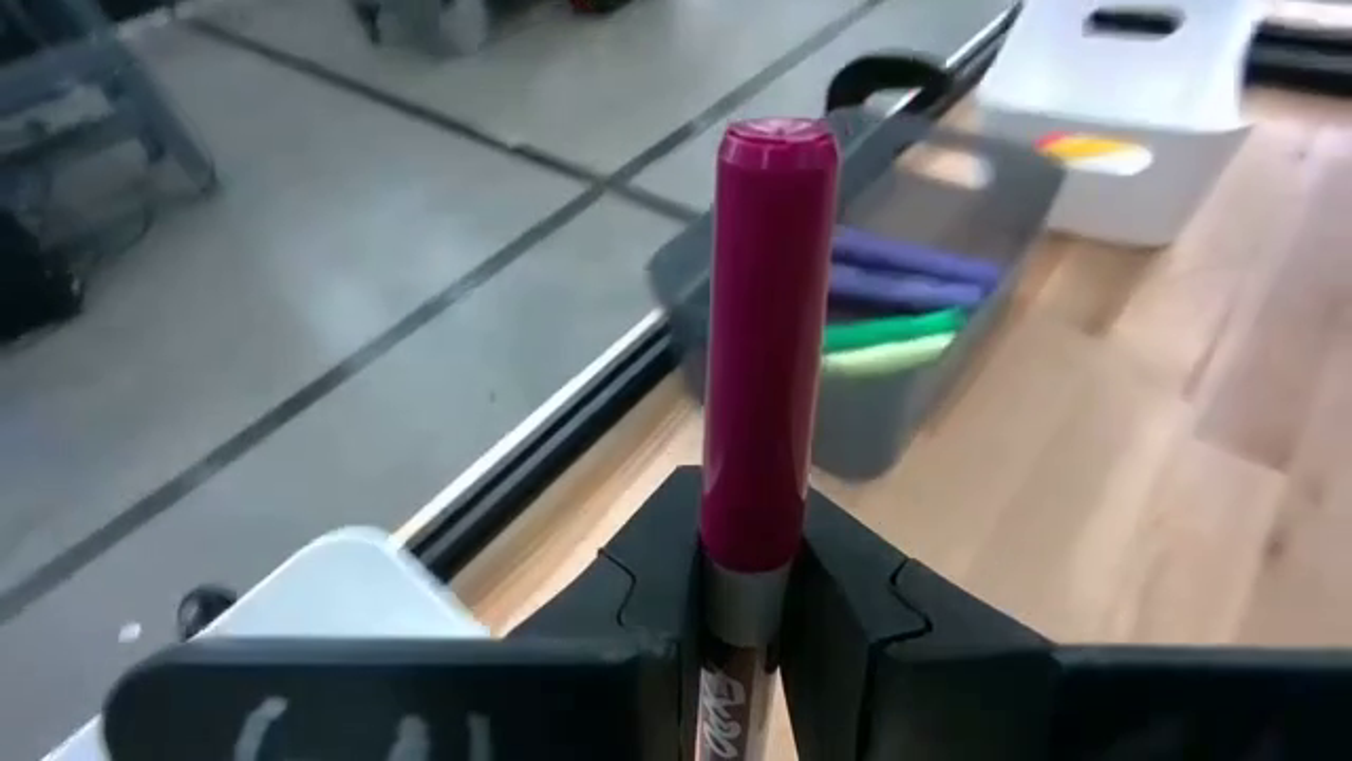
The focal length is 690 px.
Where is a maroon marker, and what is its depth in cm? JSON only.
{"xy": [776, 151], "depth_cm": 5.7}
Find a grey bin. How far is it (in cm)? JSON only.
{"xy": [922, 210], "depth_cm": 41.9}
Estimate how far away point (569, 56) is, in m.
3.038
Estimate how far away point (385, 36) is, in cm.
345.7
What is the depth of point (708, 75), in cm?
272.6
